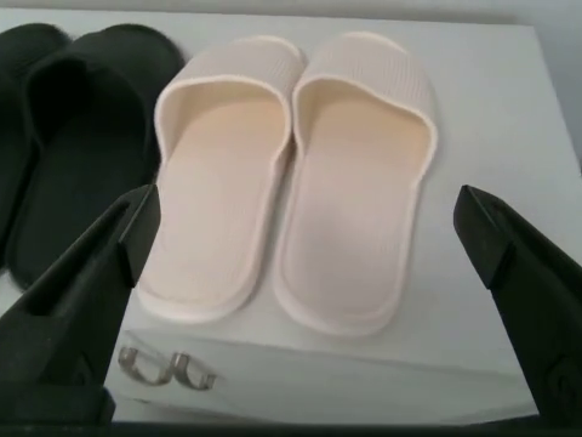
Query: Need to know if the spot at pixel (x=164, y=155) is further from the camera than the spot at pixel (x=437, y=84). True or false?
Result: false
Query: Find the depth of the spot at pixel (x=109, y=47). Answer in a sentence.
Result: From the lens, the spot at pixel (x=109, y=47) is about 0.326 m away.
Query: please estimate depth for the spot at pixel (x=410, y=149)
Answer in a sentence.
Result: The z-distance from the camera to the spot at pixel (x=410, y=149) is 0.318 m.
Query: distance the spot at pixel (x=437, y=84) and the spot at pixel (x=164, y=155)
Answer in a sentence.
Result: Measured in 3D, the distance from the spot at pixel (x=437, y=84) to the spot at pixel (x=164, y=155) is 0.258 m.
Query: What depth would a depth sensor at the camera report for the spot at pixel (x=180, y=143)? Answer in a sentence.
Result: The spot at pixel (x=180, y=143) appears at a camera distance of 0.317 m.
